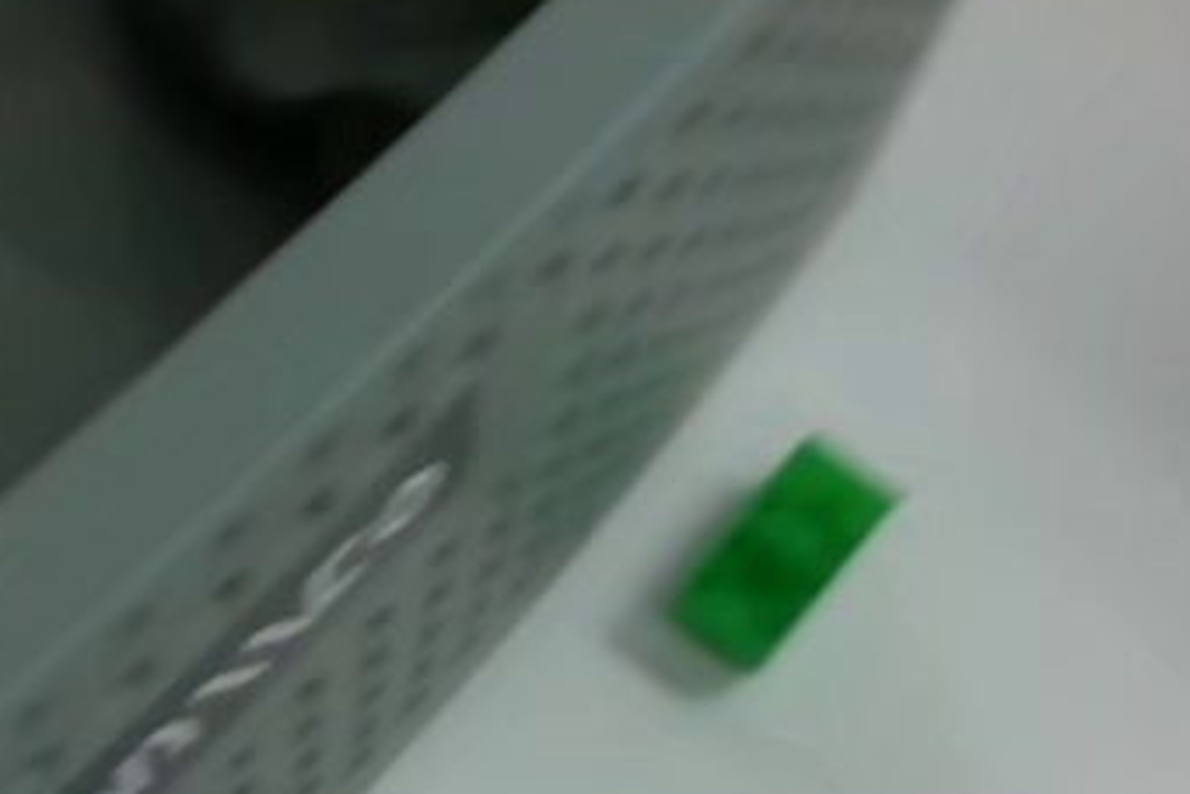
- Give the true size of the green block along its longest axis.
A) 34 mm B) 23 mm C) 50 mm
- A
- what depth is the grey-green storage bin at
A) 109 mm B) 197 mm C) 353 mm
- B
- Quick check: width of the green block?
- 16 mm
